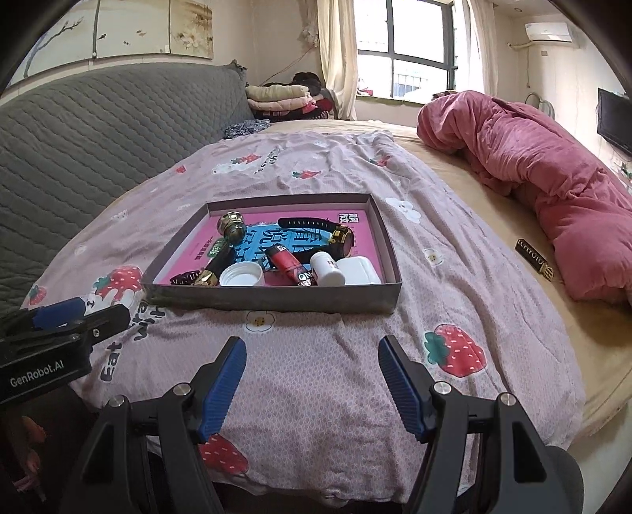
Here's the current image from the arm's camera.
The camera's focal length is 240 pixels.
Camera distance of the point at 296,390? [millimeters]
184

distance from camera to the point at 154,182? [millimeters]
629

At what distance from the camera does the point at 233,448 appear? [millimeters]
153

